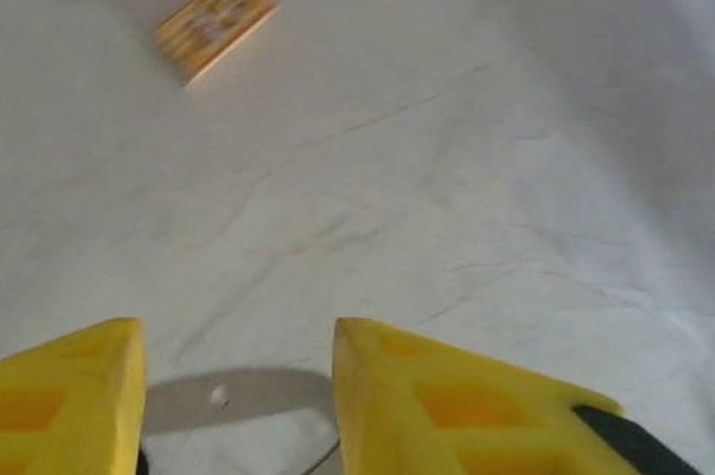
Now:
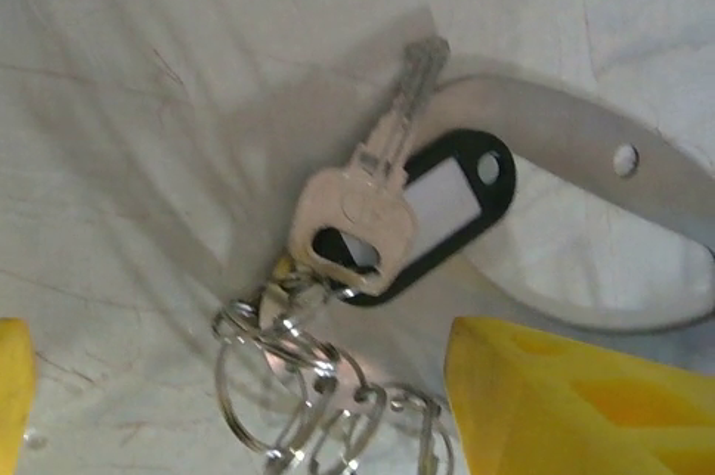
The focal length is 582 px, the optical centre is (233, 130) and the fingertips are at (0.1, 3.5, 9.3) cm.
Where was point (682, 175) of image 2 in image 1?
[264, 380]
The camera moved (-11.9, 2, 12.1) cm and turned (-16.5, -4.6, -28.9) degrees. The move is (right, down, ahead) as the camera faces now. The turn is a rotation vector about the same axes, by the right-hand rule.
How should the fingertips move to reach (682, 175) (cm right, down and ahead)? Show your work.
Match in image 1: (264, 380)
Lens distortion: small
Corrected for the turn = (264, 380) rotated by (16.5, 4.6, 28.9) degrees = (229, 202)
Parallax in x = 229 - 682 = -453 px
Pixels from centre = 229 - 233 = -4 px
Depth = (focal length * move right - pixels from centre * move ahead) / parallax = (582 * (-11.9) - (-4) * 12.1) / (-453) = (-6925.8 - (-48.4)) / (-453) = -6877.4 / (-453) = 15.2 cm
Right of the camera: about 11.9 cm
Down from the camera: about 1.2 cm
From the fingertips = (right, down, depth) - fingertips = (11.9, 1.2, 15.2) - (0.1, 3.5, 9.3) = (11.8, -2.3, 5.9) cm
Between the fingers? no
